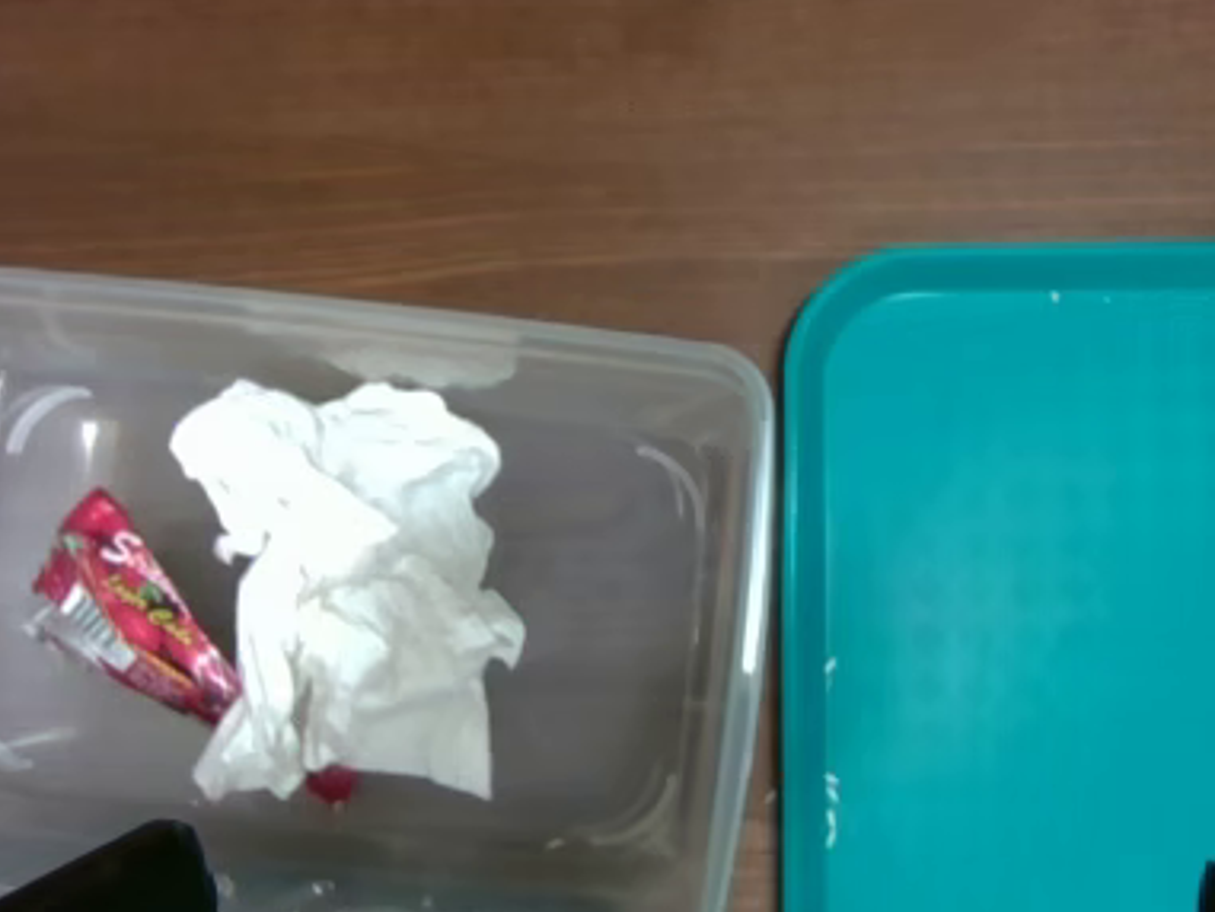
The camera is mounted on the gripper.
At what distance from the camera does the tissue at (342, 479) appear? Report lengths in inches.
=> Estimated at 13.9 in.
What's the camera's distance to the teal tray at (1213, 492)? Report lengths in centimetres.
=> About 38.4 cm.
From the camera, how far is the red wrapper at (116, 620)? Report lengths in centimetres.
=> 35.3 cm from the camera.
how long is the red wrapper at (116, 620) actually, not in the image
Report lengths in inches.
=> I make the red wrapper at (116, 620) about 2.8 in.
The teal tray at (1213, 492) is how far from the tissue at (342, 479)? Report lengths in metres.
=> About 0.314 m.
